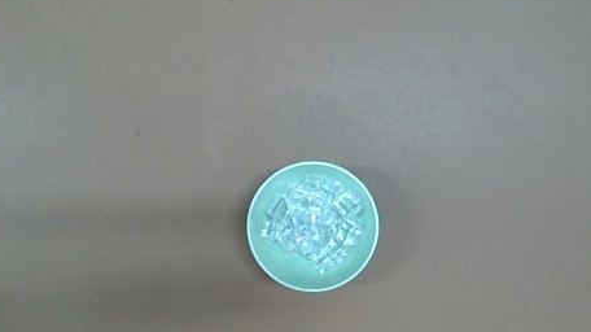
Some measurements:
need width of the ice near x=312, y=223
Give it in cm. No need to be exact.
I'd estimate 10 cm.
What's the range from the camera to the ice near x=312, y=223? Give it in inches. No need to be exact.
Roughly 21 in.
